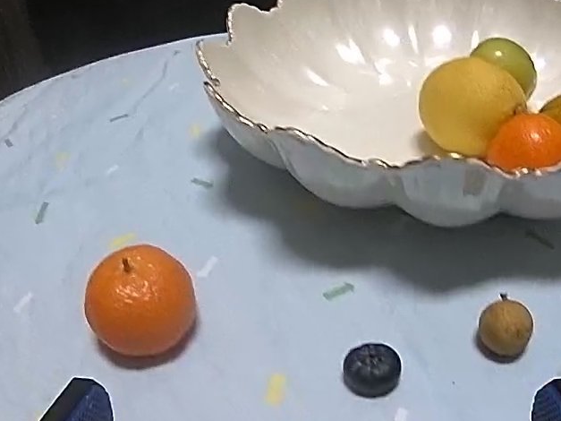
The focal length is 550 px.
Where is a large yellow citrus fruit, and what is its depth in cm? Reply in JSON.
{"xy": [470, 97], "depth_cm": 26.4}
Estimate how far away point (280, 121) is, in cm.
32.5
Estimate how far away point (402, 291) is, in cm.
23.9
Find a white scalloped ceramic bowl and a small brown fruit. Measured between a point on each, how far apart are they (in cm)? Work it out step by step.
White scalloped ceramic bowl: pixel (310, 81), depth ≈ 36.9 cm
Small brown fruit: pixel (505, 327), depth ≈ 19.7 cm
Offset in the image plane ≈ 15.9 cm
Depth offset = 36.9 − 19.7 = 17.2 cm
Distance = √(offset in the image plane² + depth offset²) = √(15.9² + 17.2²) = 23.4 cm
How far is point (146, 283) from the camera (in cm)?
20.6
